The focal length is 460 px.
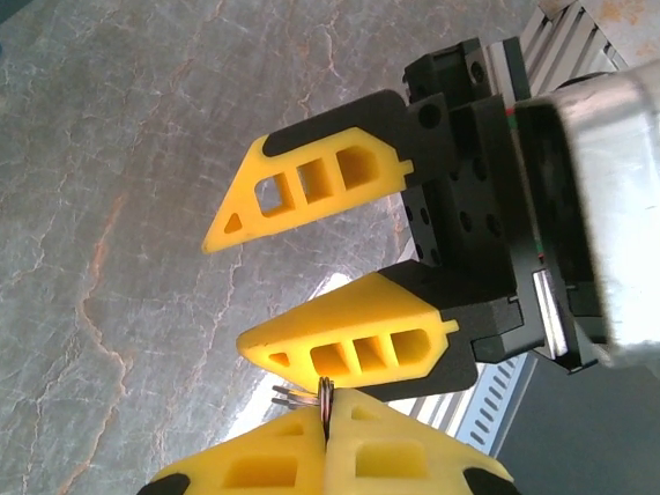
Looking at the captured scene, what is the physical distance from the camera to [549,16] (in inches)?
22.79

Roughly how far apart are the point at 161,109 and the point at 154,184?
2.09 inches

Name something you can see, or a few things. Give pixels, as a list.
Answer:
- key ring (326,393)

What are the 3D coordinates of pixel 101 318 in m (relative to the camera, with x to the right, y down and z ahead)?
(-0.136, 0.042, 0.265)

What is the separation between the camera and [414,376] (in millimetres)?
131

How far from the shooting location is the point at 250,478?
0.069m

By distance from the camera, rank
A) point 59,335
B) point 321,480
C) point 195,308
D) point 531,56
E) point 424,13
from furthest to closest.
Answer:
point 531,56
point 424,13
point 195,308
point 59,335
point 321,480

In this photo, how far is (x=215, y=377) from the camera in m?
0.292

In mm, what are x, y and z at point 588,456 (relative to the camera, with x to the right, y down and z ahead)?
(260, 209, 457)

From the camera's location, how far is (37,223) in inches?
10.12

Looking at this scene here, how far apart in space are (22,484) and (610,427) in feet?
1.718

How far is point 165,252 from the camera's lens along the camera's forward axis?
0.950ft

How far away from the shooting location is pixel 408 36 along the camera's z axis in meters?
0.407

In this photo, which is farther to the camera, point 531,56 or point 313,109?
point 531,56

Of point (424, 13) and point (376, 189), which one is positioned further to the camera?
point (424, 13)

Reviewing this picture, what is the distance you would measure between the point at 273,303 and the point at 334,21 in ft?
0.811

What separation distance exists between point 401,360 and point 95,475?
216 millimetres

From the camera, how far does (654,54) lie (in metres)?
0.592
